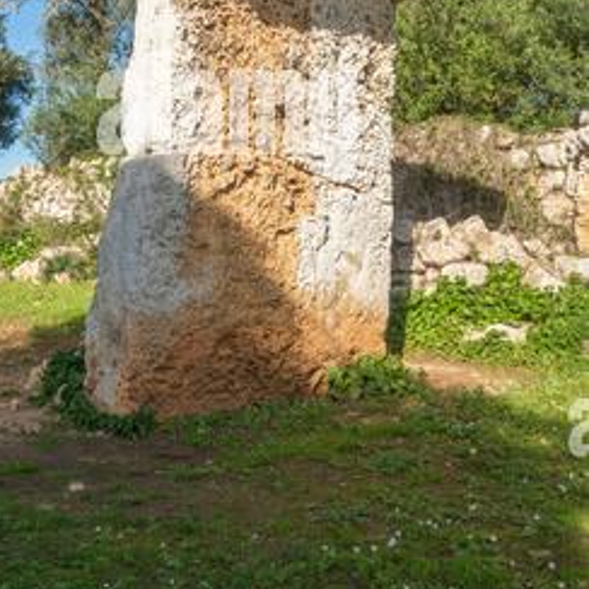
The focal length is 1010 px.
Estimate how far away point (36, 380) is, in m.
7.34
